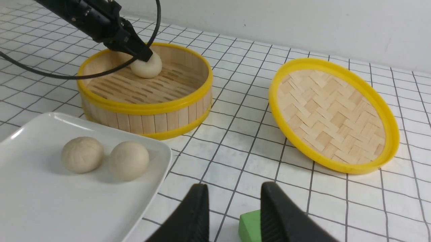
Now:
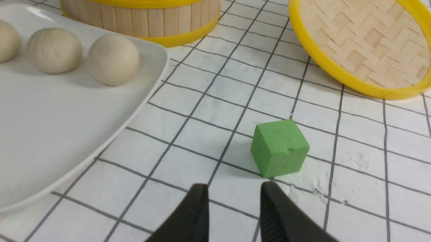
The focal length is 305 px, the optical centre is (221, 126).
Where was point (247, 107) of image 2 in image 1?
[236, 190]
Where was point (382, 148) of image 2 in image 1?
[343, 223]
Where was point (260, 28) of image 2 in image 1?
[245, 112]
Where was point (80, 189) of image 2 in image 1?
out of view
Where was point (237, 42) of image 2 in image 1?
[227, 128]
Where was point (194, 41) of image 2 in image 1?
[192, 130]
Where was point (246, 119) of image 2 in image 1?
[235, 202]
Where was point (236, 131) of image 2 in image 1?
[226, 214]
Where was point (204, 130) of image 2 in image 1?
hidden
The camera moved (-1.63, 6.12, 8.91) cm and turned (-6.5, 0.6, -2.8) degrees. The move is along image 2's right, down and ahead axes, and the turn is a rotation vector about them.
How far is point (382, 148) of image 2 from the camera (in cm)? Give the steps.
In image 1: (343, 223)
Lens distortion: small
Corrected for the turn = (343, 223) rotated by (6.5, -0.6, 2.8) degrees = (332, 191)
Parallax in x = 332 - 382 = -50 px
Pixels from centre = 332 - 221 = 111 px
Depth = (focal length * move right - pixels from centre * move ahead) / parallax = (305 * (-1.63) - 111 * 8.91) / (-50) = (-497.15 - 989.01) / (-50) = -1486.16 / (-50) = 29.7 cm
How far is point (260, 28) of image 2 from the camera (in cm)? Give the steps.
In image 1: (245, 112)
Lens distortion: small
Corrected for the turn = (245, 112) rotated by (6.5, -0.6, 2.8) degrees = (244, 78)
Parallax in y = 78 - 28 = 50 px
Pixels from centre = 78 - 126 = -48 px
Depth = (focal length * move down - pixels from centre * move ahead) / parallax = (305 * 6.12 - (-48) * 8.91) / 50 = (1866.6 - (-427.68)) / 50 = 2294.28 / 50 = 45.9 cm
